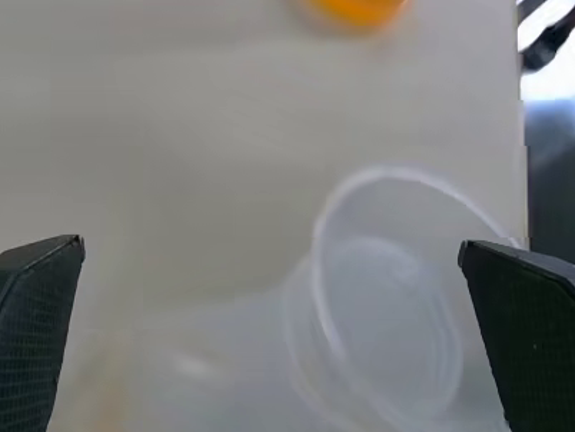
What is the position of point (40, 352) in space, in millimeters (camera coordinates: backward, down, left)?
(-77, 19, 35)

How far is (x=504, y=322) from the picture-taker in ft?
0.300

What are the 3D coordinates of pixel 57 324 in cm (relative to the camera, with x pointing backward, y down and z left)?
(-8.6, 1.7, 3.6)

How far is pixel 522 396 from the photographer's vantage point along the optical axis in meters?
0.085

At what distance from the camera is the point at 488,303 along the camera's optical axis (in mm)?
97

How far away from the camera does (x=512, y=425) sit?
8.8 cm

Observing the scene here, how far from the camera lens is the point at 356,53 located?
15.25 inches

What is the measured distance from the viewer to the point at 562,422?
0.246 ft

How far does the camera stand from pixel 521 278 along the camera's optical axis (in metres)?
0.087

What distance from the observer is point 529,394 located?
0.083 meters

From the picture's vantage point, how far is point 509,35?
0.509 m
